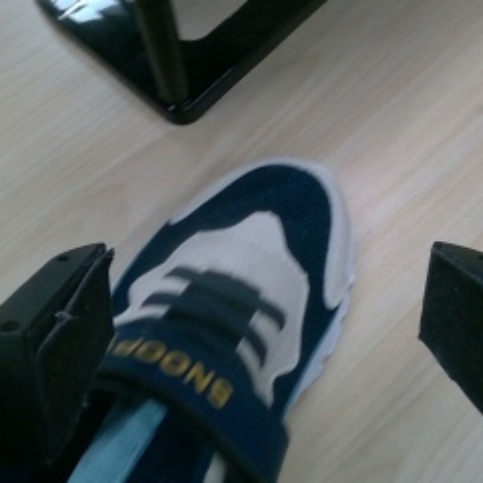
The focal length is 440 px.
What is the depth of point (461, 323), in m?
0.080
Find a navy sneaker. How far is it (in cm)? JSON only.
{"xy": [232, 288], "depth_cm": 17.8}
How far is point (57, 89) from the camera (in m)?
0.252
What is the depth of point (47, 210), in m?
0.229
